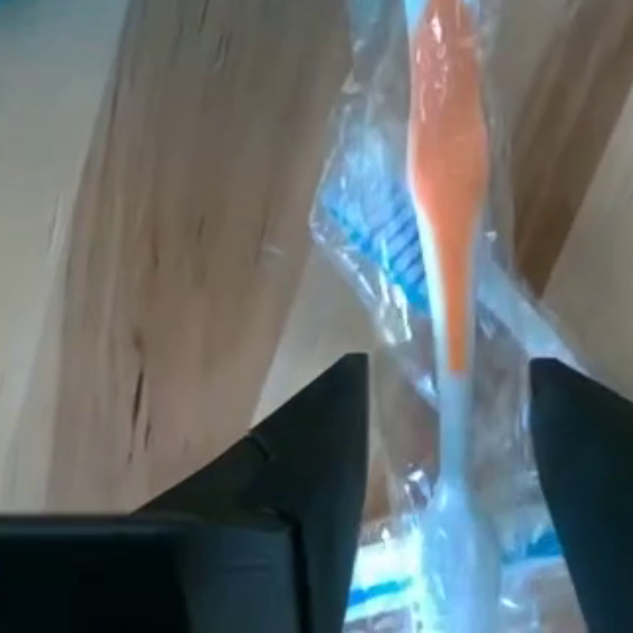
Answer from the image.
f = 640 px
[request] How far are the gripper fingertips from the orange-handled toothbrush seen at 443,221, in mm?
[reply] 30
